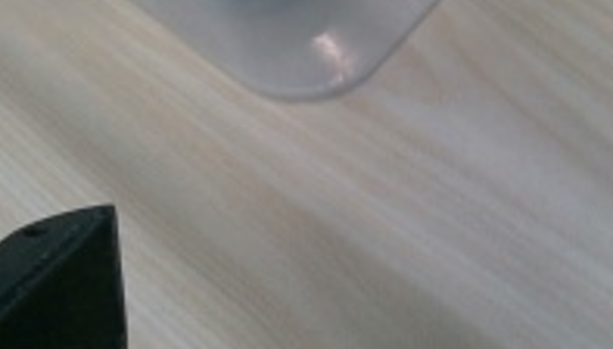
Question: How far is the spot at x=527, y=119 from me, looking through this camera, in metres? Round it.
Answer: 0.19 m.

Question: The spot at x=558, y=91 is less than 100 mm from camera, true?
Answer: No.

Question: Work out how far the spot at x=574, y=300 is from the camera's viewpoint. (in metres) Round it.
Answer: 0.17 m.

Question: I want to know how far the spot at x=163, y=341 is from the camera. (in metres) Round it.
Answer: 0.18 m.

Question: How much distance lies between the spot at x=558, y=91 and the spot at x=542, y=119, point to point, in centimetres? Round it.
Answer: 1 cm.

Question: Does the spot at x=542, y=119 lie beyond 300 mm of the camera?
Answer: No.

